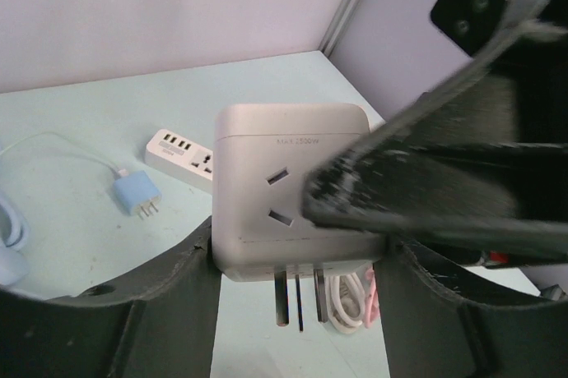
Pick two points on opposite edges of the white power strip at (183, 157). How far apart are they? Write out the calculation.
Real size ≈ 5.6 cm
Opposite edges: (175, 176), (191, 141)
Size in the image = √((191 - 175)² + (176 - 141)²) = 38 px
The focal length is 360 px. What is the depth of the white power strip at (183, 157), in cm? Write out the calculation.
Distance = focal length × real size / size in the image = 360 × 5.6 / 38 = 53.1 cm
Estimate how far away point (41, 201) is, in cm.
41.2
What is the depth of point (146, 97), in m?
0.566
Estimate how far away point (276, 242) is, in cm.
10.8
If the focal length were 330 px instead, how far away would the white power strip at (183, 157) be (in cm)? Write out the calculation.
Distance = focal length × real size / size in the image = 330 × 5.6 / 38 = 48.6 cm
